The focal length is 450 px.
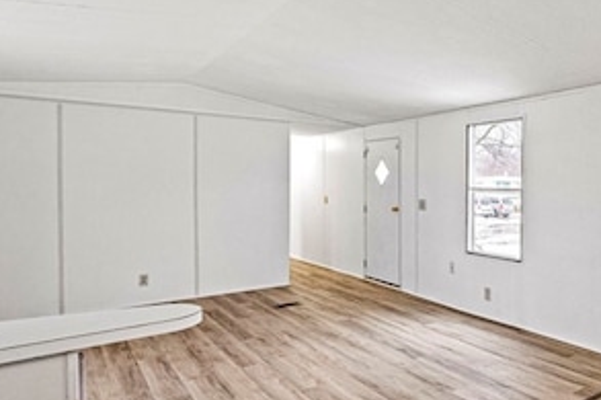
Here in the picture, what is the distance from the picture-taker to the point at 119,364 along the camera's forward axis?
3979 millimetres

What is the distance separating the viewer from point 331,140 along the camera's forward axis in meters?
7.44

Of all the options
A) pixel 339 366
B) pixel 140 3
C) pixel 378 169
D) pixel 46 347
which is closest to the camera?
pixel 46 347

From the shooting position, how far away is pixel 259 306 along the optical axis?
17.8 feet

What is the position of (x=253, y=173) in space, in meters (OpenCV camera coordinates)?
(-0.46, -0.35, 6.21)

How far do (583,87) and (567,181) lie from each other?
82 cm

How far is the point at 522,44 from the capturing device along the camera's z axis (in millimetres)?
2695

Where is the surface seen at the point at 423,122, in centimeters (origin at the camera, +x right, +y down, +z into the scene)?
(157, -96, 534)

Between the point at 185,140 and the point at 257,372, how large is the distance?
3191 mm

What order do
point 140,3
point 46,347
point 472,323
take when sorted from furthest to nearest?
point 472,323 → point 140,3 → point 46,347

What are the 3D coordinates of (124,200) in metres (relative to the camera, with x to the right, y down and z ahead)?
(-1.75, -0.01, 5.69)

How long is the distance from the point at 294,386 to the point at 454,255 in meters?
2.47

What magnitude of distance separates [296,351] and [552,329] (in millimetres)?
2260

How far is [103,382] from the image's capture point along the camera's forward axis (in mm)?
3631

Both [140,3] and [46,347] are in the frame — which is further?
[140,3]

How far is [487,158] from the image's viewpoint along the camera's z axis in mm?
4469

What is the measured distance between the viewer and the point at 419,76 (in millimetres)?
3749

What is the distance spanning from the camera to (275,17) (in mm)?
3096

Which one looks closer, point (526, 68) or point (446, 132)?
point (526, 68)

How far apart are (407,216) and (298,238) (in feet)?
10.5

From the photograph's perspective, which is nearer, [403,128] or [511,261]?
[511,261]

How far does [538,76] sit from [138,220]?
450cm

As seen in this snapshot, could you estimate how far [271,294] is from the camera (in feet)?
19.6
